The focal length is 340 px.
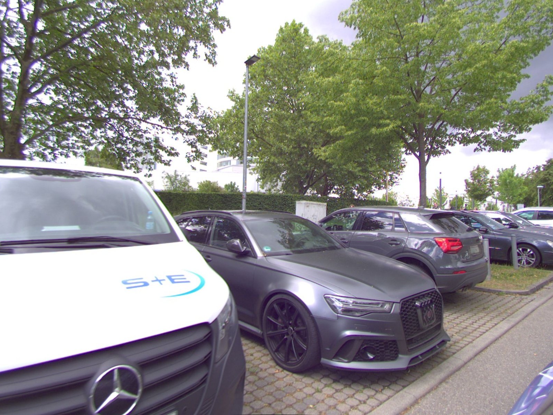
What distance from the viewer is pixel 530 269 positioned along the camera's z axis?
24.8 feet

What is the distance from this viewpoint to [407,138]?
9286 mm

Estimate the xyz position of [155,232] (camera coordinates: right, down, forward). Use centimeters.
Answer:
(-94, 18, 267)

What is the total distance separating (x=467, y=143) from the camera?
373 inches

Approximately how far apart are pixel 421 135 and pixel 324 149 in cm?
247

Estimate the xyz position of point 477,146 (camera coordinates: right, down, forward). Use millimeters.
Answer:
(5267, -1528, 9003)

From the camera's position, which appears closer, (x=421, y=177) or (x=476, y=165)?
(x=421, y=177)

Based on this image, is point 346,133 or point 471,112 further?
point 346,133

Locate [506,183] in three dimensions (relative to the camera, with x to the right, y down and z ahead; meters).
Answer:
(24.50, -2.46, 36.67)

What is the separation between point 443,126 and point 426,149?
4.21 feet

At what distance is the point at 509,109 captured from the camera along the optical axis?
23.2 ft

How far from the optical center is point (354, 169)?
67.0 ft

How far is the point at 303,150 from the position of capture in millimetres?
21189

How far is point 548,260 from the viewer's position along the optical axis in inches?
337

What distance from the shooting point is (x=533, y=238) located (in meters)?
8.74

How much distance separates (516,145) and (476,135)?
103cm

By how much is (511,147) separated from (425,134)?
6.89 feet

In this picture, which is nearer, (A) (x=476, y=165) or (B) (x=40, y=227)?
(B) (x=40, y=227)

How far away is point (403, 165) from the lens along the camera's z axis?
3392cm

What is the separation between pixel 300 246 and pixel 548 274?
6079mm

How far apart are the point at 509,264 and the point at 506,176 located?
1323 inches

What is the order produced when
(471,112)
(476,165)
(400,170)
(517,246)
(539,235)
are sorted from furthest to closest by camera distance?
(400,170) → (476,165) → (539,235) → (517,246) → (471,112)

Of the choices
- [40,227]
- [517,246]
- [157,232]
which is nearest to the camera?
[157,232]
